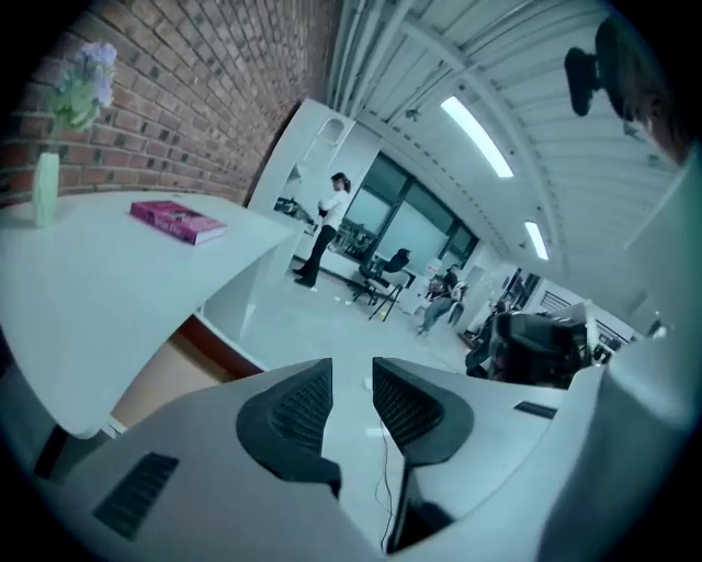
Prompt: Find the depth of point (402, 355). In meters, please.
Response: 1.92 metres.

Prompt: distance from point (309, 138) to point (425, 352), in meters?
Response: That's roughly 3.07 metres.

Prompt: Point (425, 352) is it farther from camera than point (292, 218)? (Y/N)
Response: Y

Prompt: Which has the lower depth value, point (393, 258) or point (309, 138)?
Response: Point (309, 138), by the look of it.

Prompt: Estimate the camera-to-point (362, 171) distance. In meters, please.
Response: 2.81 metres from the camera.

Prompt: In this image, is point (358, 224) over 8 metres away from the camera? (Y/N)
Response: N

